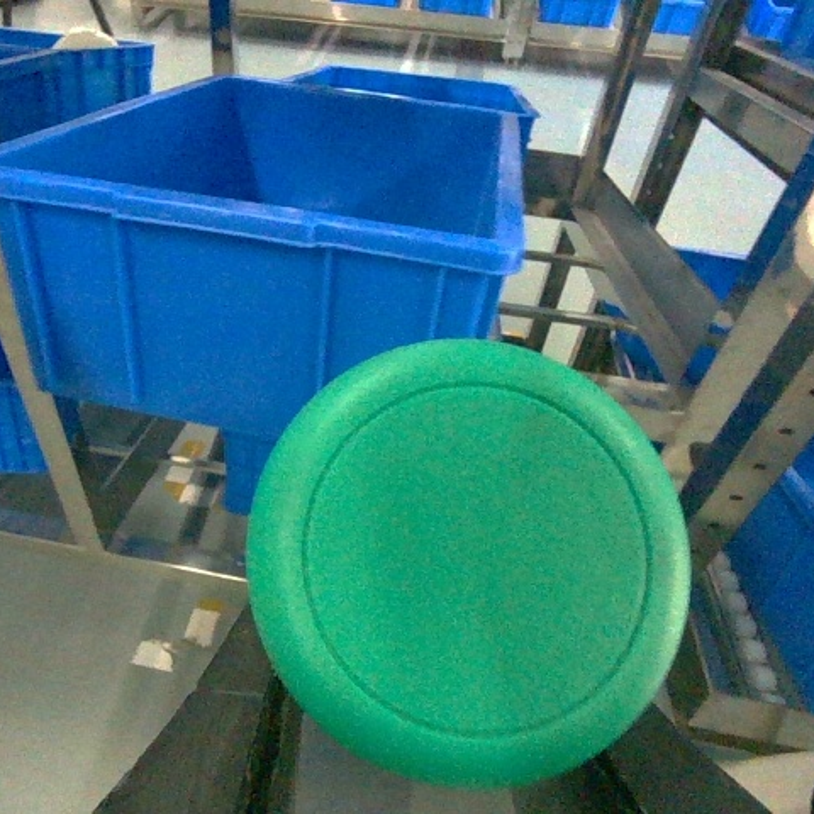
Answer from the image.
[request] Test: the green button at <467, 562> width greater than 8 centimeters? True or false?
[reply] false
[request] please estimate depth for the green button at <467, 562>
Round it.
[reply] 7 centimeters
